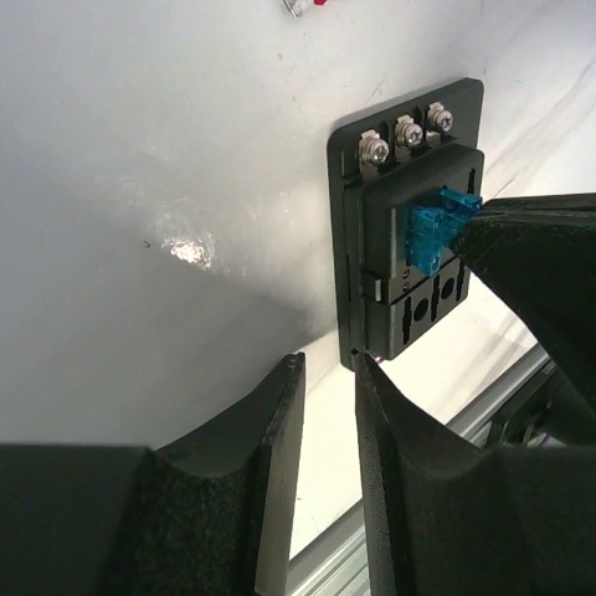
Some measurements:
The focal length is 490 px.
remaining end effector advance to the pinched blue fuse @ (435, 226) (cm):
1.7
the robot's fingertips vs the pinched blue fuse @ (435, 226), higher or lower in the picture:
lower
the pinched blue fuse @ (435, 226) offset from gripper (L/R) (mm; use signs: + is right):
35
